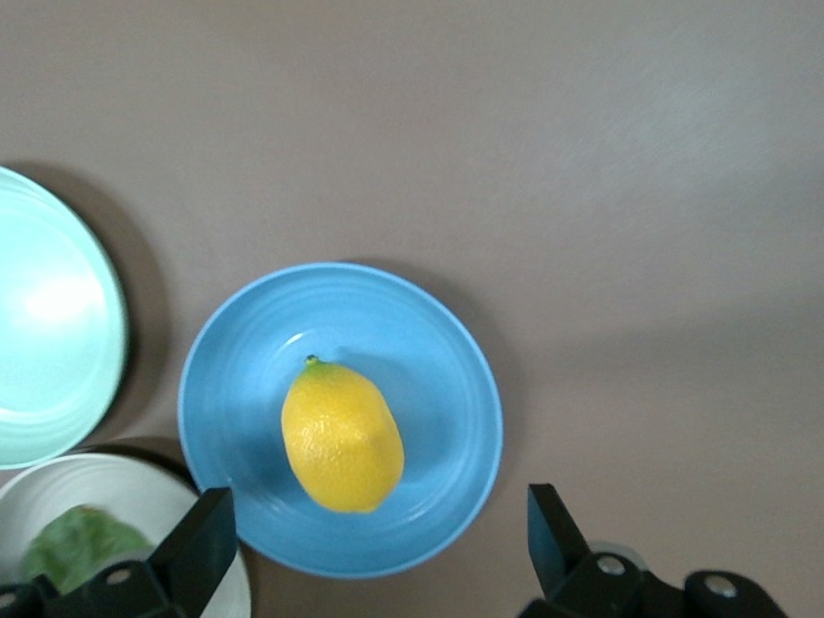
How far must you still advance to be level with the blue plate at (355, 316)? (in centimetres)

That'd be 14.4 centimetres.

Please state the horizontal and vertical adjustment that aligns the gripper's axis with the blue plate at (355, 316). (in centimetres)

To center the blue plate at (355, 316) on the tool axis, the gripper moves 2.4 centimetres to the left and 4.0 centimetres up.

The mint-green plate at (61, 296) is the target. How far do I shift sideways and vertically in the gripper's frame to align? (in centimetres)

You'd move 21.8 centimetres to the left and 5.0 centimetres up.

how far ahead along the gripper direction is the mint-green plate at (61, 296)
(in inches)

Around 6.5 inches forward.

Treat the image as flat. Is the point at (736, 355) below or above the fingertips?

The point at (736, 355) appears above the fingertips in the image.

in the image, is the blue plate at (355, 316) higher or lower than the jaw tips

The blue plate at (355, 316) is higher in the image.

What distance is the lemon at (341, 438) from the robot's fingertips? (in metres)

Approximately 0.101 metres.

